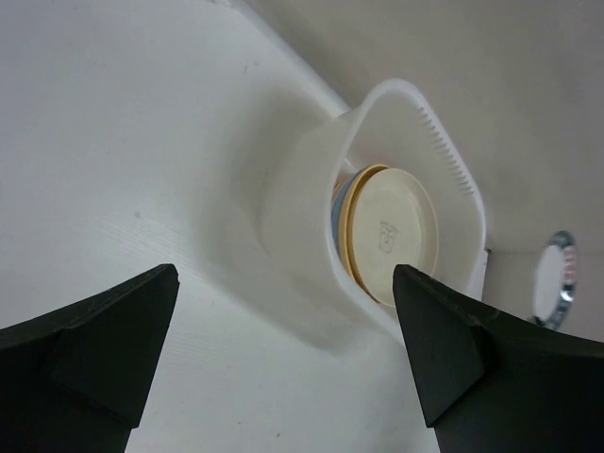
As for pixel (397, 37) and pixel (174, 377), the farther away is pixel (397, 37).
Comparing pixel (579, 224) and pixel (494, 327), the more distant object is pixel (579, 224).
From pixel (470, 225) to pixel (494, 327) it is 56.1 cm.
